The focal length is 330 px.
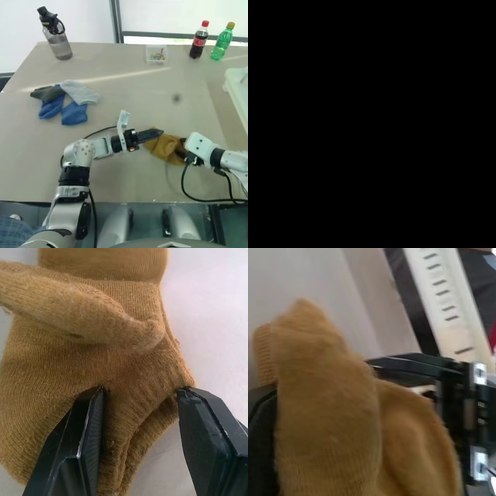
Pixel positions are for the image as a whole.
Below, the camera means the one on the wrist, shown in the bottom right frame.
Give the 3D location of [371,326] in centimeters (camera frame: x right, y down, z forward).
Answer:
(-0.1, -4.4, 31.3)

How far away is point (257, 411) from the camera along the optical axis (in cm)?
7.7

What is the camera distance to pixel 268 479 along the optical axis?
7.7cm

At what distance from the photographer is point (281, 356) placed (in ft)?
0.28

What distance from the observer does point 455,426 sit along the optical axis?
8.10 inches

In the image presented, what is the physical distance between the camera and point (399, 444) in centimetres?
12.6

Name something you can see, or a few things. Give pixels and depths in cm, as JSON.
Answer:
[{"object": "sock", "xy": [350, 445], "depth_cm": 8.2}]

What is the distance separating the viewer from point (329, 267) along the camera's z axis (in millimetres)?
248

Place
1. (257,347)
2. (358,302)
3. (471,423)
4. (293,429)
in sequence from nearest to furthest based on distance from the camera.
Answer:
(293,429), (257,347), (471,423), (358,302)

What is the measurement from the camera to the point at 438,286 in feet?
1.05

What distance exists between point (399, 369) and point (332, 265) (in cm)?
11.9

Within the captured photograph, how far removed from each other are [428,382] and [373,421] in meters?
0.13

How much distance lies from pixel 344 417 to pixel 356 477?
15 millimetres

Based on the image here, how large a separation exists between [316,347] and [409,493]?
6.6 centimetres

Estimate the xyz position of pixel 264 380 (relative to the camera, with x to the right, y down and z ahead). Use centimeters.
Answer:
(-3.4, 0.3, 10.4)

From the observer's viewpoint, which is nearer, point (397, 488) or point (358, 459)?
point (358, 459)

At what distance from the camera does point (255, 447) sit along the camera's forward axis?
72mm

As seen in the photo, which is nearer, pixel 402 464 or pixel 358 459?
pixel 358 459
